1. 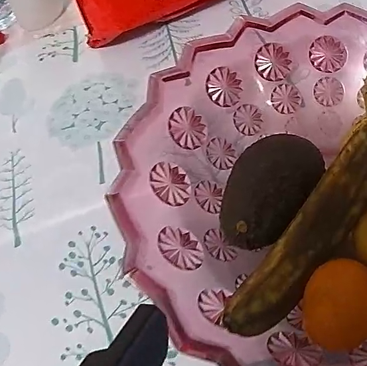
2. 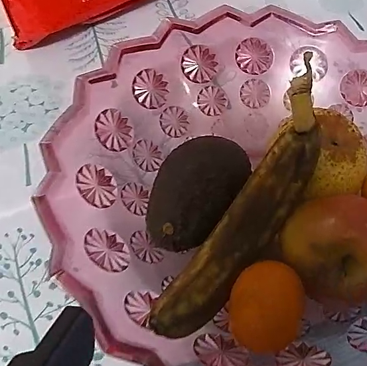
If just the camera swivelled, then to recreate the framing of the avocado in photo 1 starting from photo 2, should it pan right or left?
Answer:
left
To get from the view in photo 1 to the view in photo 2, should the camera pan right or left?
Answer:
right
